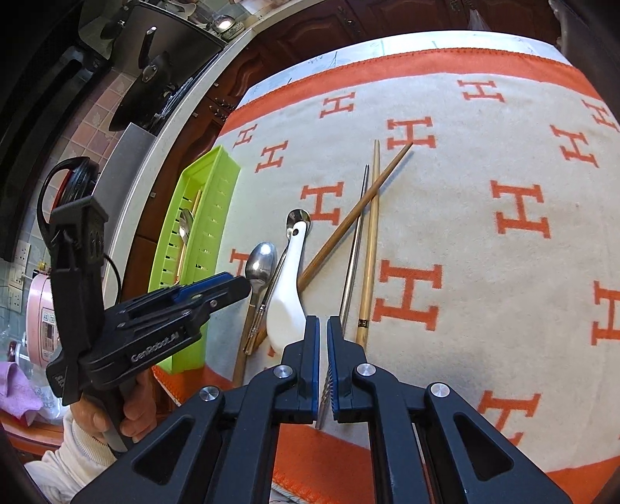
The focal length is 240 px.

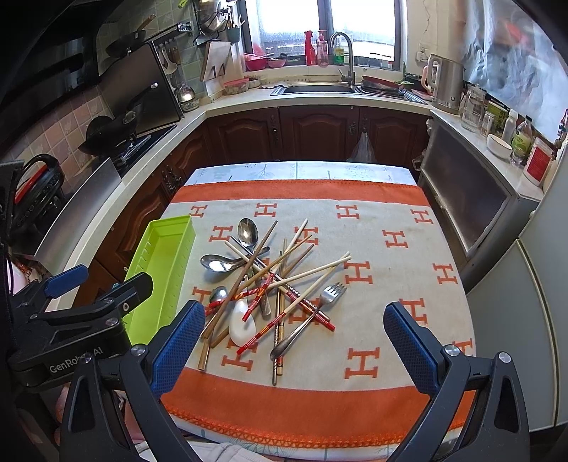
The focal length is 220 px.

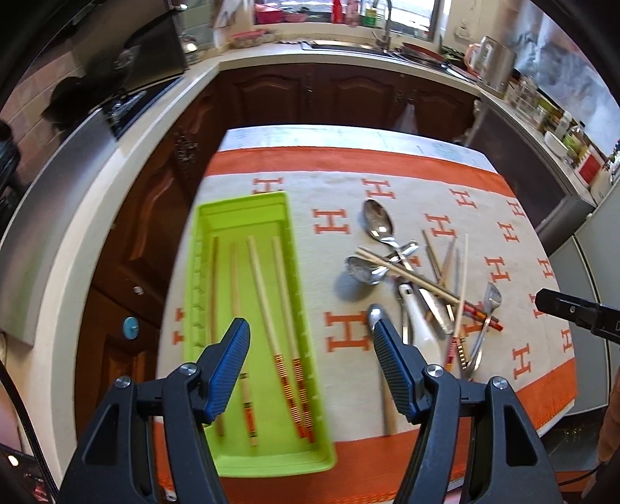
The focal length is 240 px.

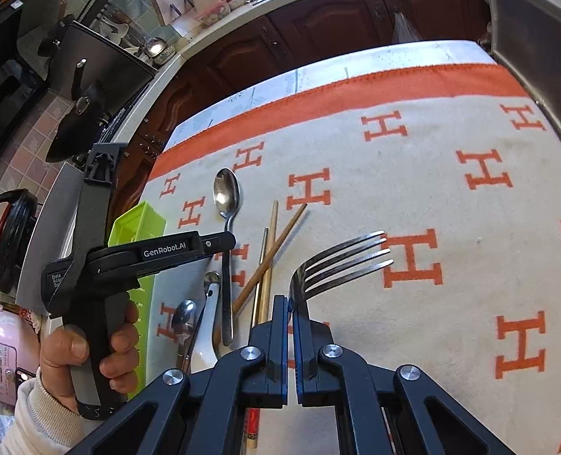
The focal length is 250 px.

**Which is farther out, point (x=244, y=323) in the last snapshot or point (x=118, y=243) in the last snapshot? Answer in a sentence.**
For point (x=244, y=323) in the last snapshot versus point (x=118, y=243) in the last snapshot, the deeper object is point (x=118, y=243) in the last snapshot.

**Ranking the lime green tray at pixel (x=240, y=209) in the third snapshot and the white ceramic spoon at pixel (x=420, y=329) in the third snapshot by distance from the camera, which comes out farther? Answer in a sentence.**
Comparing how far the lime green tray at pixel (x=240, y=209) in the third snapshot and the white ceramic spoon at pixel (x=420, y=329) in the third snapshot are from the camera, the farther is the lime green tray.

